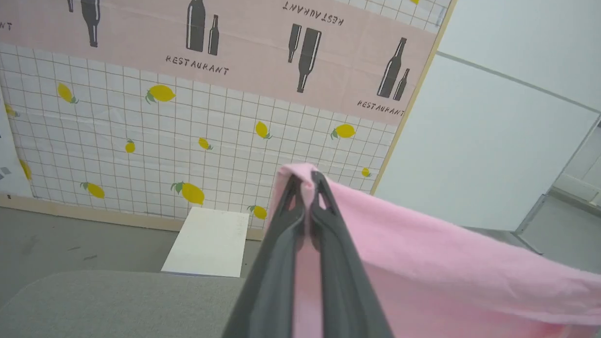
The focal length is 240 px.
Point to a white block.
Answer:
(206,244)

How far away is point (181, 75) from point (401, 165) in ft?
3.178

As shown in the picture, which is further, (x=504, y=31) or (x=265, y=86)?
(x=504, y=31)

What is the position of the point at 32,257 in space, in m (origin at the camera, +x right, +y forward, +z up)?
(-0.869, 0.723, -0.291)

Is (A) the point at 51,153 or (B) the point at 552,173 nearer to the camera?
(A) the point at 51,153

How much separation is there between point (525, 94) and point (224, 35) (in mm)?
1267

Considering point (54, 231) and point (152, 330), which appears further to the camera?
point (54, 231)

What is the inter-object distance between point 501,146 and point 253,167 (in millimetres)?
1190

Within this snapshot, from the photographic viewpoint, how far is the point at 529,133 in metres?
1.128

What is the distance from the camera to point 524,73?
3.224 feet

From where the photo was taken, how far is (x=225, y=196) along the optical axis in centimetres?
89.7

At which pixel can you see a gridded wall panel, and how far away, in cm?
(134, 122), 72.5 cm

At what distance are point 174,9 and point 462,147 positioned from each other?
124.6 centimetres

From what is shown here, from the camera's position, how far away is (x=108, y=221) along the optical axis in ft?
2.940

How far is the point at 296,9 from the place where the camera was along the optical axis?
63.2 cm

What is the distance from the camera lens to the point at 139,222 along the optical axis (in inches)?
35.92

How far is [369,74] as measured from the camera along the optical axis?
744 millimetres

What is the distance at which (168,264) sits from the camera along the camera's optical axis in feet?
2.249

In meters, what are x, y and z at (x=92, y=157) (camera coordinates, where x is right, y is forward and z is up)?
(-0.693, 0.766, 0.038)
